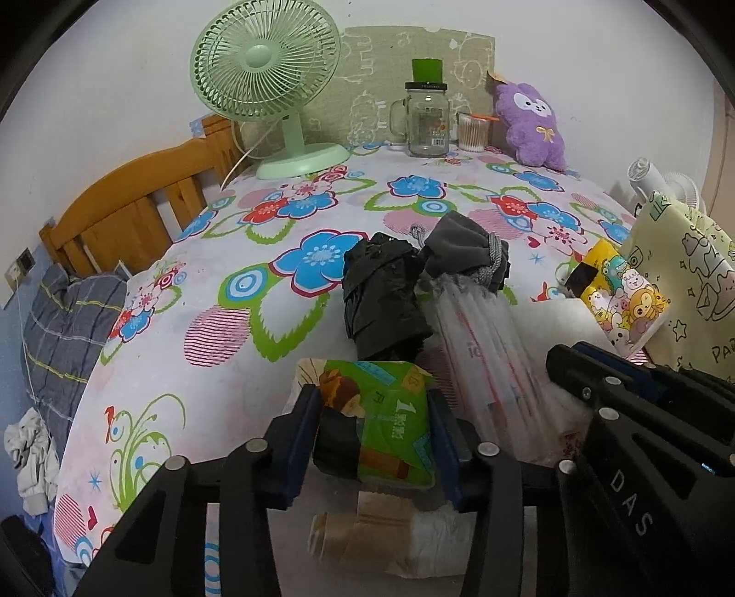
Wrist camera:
[request] What's the range from the camera to the worktop at pixel 221,349 in millimeters? No need to be exact. Say it as you would aloud.
[reply] One hundred sixty-eight millimetres
[request] What distance is there between the green fan at pixel 271,87 and the purple plush toy at pixel 535,126 in millimeters? No need to be exact. Say it as you would aloud.
[reply] Four hundred fifty-four millimetres
[request] distance from camera to the purple plush toy at pixel 535,126 in millimeters? No need to be exact. Say it as you would aloud.
[reply] Three hundred sixty-six millimetres
[request] hey which is further back, the grey pouch at pixel 464,253 or the green fan at pixel 271,87
[reply] The green fan
[request] Can you tell me whether the green tissue pack at pixel 386,413 or the point at 434,135 is closer to the camera?
[reply] The green tissue pack at pixel 386,413
[request] I want to know how far the green tissue pack at pixel 386,413 is from the worktop at pixel 221,349. [millimeters] No need to be exact. Say it as you would aloud.
[reply] One hundred twenty-four millimetres
